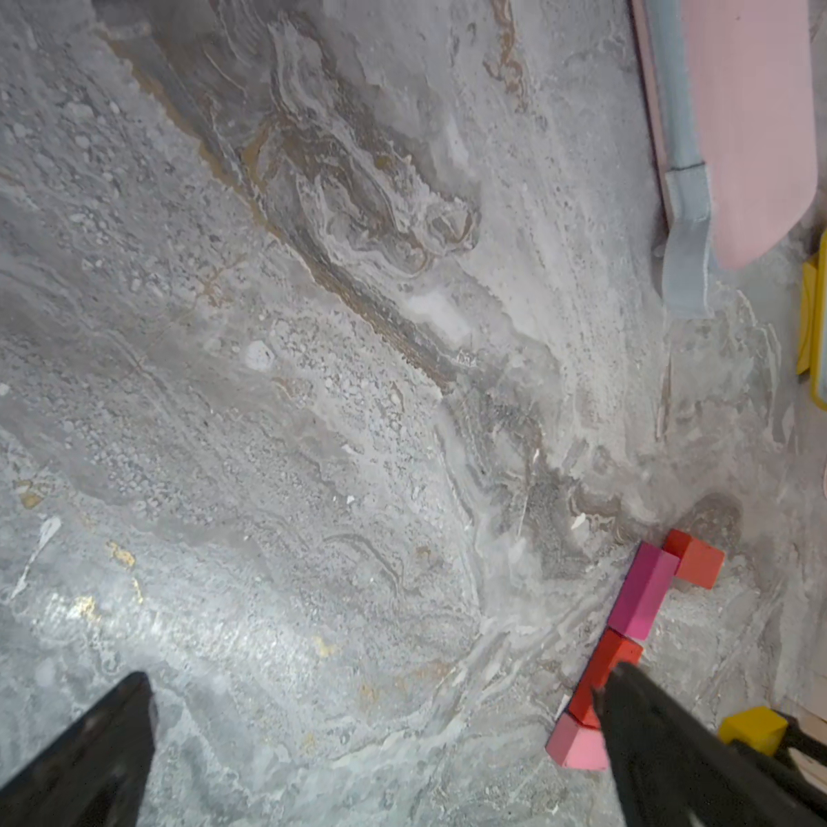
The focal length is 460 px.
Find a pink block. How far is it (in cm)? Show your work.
Pixel: (650, 573)
Edges: (624, 635), (662, 549)
Apparent span = sqrt((662 - 624)**2 + (635 - 549)**2) = 94 px
Physical span ~ 5.9 cm
Distance from the camera = focal length * physical span / apparent span = 460 * 5.9 / 94 = 28.9 cm
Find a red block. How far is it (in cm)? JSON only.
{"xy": [701, 558], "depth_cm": 33.7}
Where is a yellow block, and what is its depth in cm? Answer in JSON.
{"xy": [757, 728], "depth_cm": 25.0}
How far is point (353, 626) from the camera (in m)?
0.218
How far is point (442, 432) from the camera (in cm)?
21.8
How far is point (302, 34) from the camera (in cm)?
15.4
